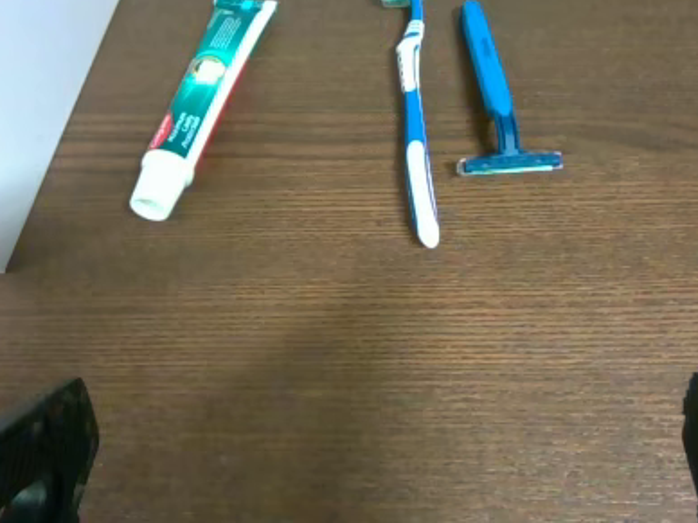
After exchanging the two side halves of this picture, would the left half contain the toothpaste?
No.
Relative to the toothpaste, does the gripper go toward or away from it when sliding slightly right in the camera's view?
Away from.
